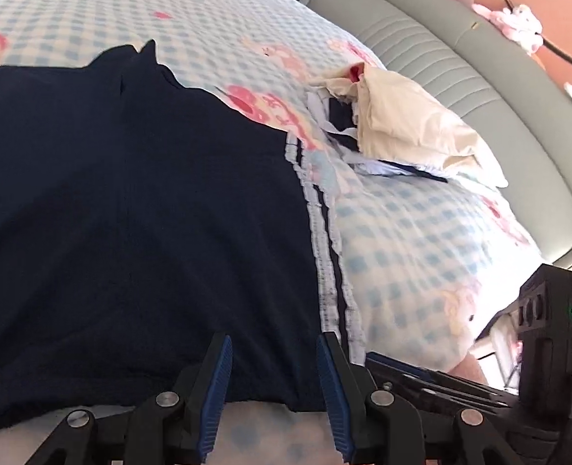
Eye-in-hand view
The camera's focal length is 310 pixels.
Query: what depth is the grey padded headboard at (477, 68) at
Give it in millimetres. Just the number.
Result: 741
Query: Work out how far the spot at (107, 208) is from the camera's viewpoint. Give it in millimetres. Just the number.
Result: 132
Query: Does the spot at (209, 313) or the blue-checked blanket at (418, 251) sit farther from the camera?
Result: blue-checked blanket at (418, 251)
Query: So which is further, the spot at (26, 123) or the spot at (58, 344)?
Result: spot at (26, 123)
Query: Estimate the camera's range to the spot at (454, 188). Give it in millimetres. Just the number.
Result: 460
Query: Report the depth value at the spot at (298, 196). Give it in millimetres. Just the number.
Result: 224
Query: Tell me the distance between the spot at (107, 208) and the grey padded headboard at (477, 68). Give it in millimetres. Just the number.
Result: 1077
